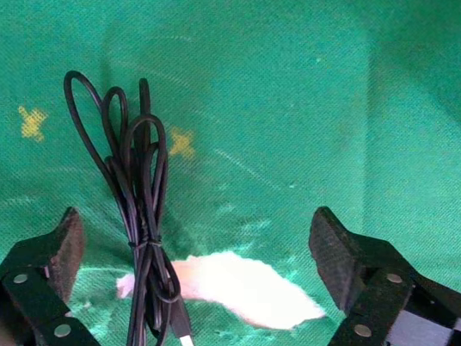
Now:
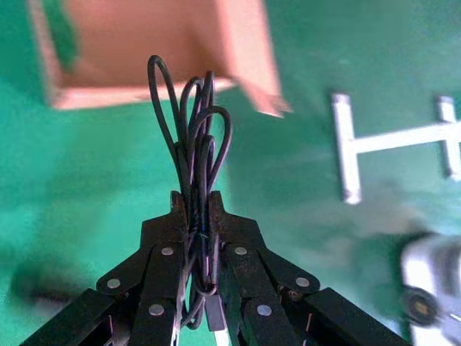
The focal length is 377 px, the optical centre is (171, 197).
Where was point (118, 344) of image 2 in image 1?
on the gripper
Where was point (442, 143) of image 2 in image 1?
out of view
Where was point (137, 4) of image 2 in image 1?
out of view
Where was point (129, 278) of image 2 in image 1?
on the gripper
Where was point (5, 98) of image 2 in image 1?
[423, 121]
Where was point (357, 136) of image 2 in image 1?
out of view
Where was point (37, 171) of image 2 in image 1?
[443, 248]
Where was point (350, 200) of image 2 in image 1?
out of view
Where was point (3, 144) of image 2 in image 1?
[406, 196]
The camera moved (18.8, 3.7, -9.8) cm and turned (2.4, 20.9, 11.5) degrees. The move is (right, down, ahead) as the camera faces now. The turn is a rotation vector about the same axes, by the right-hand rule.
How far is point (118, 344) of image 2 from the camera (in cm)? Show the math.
Match in image 1: it moves with the camera, so can't triangulate
Estimated depth ≈ 9.9 cm
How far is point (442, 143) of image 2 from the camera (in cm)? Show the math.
Match in image 1: out of view, so can't triangulate
Estimated depth ≈ 65.4 cm
